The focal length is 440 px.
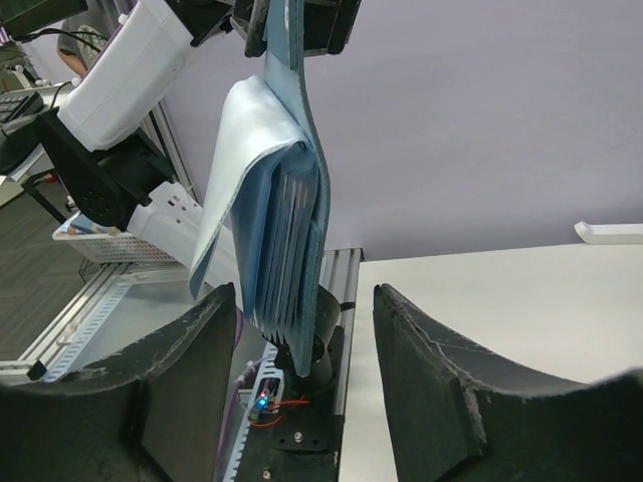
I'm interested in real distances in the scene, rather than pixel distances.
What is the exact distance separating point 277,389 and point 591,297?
447 mm

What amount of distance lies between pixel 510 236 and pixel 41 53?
12.062 ft

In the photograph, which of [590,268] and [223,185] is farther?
[590,268]

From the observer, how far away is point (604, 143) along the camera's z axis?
65.6 cm

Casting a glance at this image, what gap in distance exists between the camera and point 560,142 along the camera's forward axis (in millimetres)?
665

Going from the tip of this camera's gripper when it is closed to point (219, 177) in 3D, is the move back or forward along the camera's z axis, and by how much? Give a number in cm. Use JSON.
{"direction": "back", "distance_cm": 2.5}

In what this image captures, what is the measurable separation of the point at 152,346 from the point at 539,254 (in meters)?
0.728

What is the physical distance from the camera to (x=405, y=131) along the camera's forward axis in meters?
0.689

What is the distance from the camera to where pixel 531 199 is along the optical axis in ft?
2.360

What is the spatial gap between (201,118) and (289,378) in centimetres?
44.4

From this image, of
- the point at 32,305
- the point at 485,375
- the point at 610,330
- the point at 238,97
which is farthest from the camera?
the point at 32,305

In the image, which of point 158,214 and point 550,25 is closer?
point 158,214

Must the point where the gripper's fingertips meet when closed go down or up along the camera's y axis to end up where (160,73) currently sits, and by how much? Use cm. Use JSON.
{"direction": "up", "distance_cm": 15.7}

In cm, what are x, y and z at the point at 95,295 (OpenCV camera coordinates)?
(-45.9, 11.2, 86.6)

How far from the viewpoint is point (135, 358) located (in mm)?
82

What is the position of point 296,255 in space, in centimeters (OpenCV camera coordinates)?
(-0.7, 0.4, 12.1)

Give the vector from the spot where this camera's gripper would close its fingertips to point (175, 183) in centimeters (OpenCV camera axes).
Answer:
(-15.9, -8.2, 33.6)

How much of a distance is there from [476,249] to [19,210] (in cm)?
433.3

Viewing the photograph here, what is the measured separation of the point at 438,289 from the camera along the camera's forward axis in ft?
2.245

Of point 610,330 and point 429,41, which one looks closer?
point 610,330

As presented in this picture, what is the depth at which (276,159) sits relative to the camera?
0.112 m

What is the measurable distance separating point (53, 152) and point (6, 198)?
468.7cm

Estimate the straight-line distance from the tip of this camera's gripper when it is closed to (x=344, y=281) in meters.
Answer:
0.598

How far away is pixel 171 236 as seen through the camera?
45.9 cm

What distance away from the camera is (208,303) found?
12.1 cm

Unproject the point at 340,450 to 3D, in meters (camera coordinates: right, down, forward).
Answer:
(0.021, 0.238, 0.492)

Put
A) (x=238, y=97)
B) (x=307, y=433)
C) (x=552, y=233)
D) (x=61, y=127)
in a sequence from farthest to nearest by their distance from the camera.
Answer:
1. (x=552, y=233)
2. (x=307, y=433)
3. (x=61, y=127)
4. (x=238, y=97)
